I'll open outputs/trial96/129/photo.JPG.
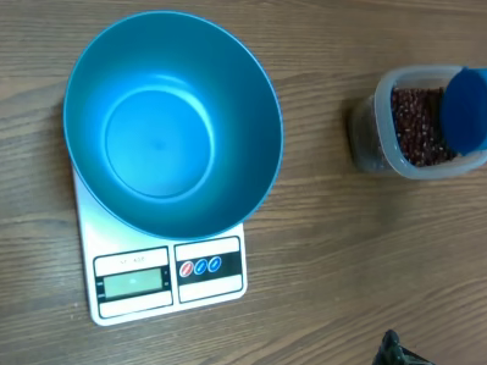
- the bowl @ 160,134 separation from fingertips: 27.3cm.
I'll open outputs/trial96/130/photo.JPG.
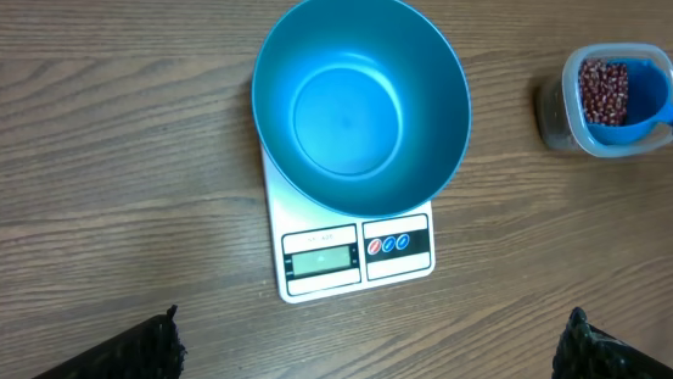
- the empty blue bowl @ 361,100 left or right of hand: Left.
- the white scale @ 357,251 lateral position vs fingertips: 1.6cm left.
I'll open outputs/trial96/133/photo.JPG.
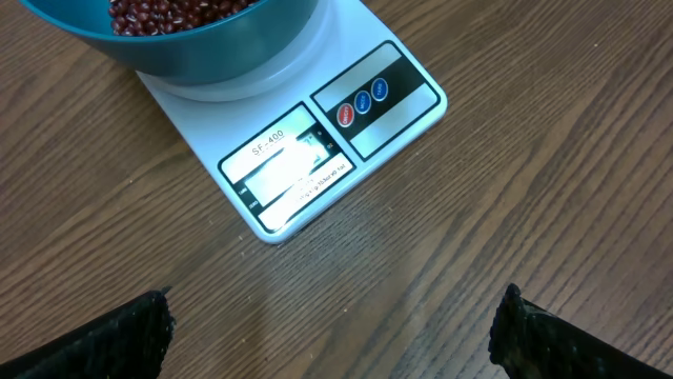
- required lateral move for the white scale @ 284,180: Left.
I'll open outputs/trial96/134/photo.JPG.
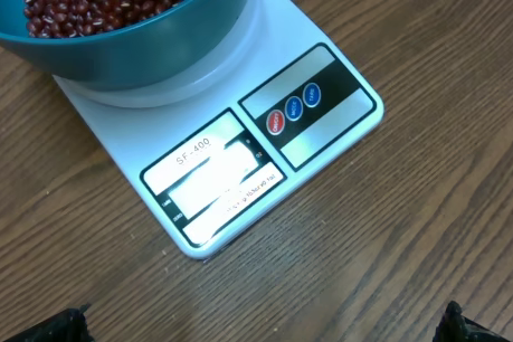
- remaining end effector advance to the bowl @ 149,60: 11.0cm.
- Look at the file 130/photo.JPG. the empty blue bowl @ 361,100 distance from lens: 35.2cm.
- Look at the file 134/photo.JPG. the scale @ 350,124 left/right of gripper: Right.
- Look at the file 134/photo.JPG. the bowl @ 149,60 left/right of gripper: Left.
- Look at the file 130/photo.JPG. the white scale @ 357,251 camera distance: 36.1cm.
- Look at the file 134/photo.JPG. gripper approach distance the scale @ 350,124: 14.8cm.
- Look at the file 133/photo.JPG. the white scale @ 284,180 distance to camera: 20.9cm.
